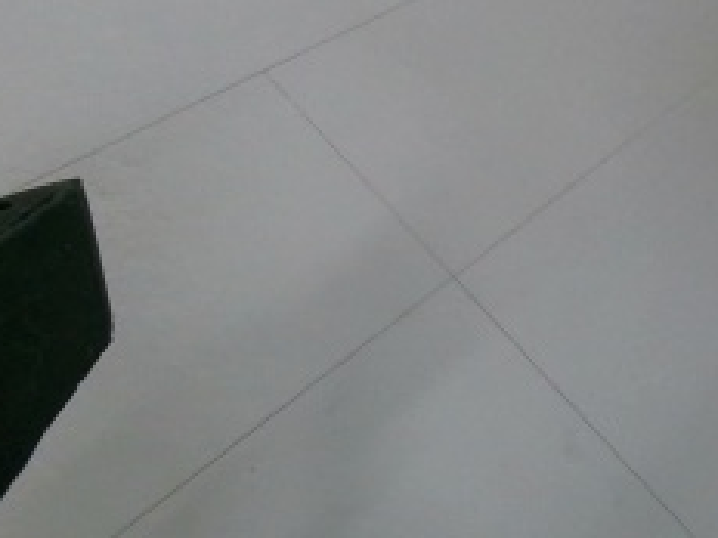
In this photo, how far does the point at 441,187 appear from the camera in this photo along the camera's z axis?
0.21 m

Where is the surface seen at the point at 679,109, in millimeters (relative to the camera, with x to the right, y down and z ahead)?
(120, -60, 246)

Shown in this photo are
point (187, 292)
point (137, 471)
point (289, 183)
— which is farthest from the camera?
point (289, 183)

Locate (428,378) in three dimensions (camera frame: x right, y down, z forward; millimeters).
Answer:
(19, 30, 182)

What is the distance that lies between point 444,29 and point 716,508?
0.590 feet

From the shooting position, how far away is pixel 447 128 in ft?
0.73

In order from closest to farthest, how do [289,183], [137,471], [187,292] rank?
[137,471] → [187,292] → [289,183]

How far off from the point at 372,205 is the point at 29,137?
101mm

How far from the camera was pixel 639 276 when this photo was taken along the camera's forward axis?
20.9 cm

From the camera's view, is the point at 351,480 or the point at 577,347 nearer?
the point at 351,480

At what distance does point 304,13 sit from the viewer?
0.778ft

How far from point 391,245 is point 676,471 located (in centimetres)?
10.2

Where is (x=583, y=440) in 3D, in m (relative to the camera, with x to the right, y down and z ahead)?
(0.061, 0.047, 0.181)

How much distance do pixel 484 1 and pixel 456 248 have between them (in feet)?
0.37

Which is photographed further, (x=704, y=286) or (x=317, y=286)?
(x=704, y=286)

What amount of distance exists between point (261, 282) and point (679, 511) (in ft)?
0.42

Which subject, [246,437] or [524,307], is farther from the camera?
[524,307]

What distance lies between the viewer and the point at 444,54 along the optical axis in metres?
0.24

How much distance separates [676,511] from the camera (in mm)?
176

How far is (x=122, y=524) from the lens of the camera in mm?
154

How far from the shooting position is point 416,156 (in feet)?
0.71

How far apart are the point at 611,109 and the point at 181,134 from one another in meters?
0.15

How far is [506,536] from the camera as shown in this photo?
0.17 metres
